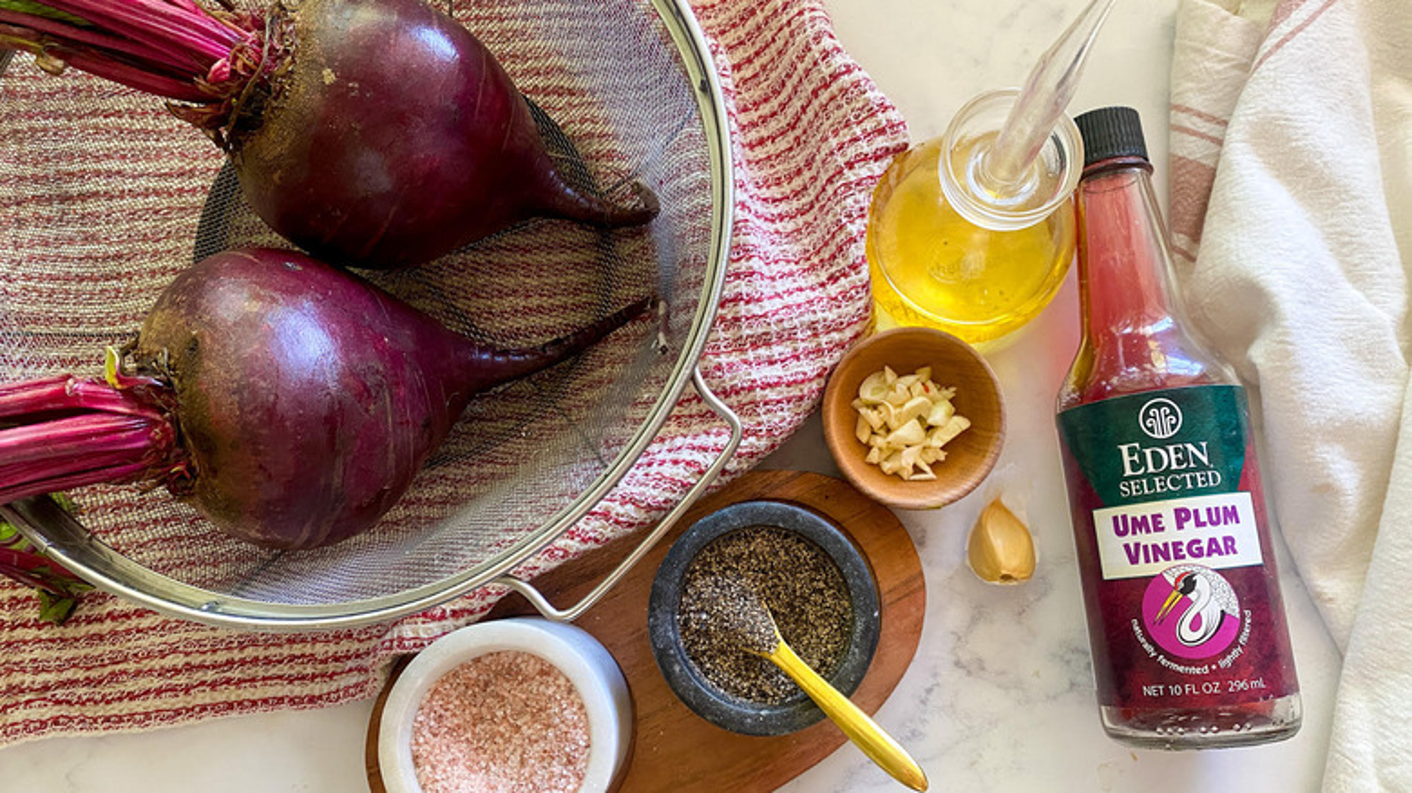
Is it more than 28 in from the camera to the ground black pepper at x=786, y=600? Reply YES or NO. NO
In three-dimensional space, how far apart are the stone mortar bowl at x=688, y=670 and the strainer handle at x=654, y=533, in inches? 2.1 in
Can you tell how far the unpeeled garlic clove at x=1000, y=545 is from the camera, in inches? 16.5 in
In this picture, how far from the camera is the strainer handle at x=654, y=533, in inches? 14.4 in
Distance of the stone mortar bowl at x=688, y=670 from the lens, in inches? 15.5 in
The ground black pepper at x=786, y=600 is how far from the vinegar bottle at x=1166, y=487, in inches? 4.8 in
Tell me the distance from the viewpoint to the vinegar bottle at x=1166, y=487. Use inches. 15.0 in
